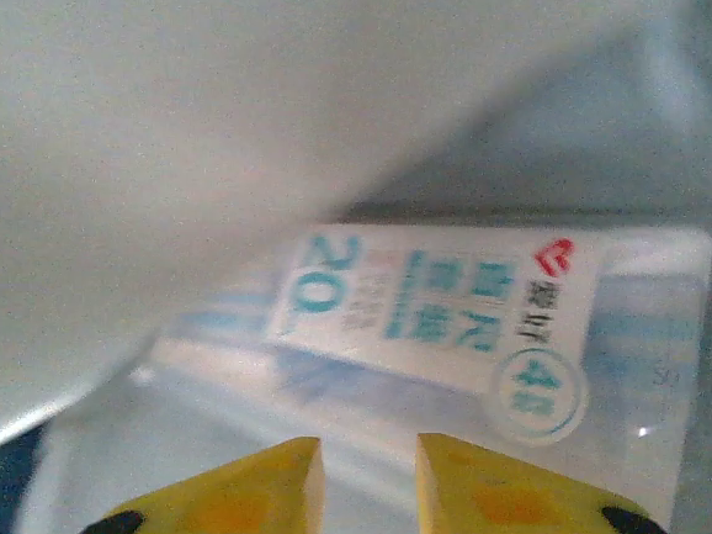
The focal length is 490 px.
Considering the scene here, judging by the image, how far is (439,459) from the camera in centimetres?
7.7

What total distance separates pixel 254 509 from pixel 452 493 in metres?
0.029

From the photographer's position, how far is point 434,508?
74mm

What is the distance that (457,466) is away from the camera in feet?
0.246

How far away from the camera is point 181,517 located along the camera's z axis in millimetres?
63

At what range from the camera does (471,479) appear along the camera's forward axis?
0.071 meters

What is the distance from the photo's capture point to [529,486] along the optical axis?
69 millimetres

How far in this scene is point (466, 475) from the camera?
72 mm

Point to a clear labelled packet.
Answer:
(456, 339)

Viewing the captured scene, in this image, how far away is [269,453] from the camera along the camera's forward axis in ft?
0.274

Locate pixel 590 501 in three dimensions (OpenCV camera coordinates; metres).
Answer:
(0.032, 0.031, 0.064)

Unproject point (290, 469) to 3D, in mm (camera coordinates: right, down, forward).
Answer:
(-10, 32, 75)

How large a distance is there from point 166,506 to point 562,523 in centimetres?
5.2

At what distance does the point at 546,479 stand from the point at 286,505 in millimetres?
38

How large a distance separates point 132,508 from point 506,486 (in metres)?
0.053
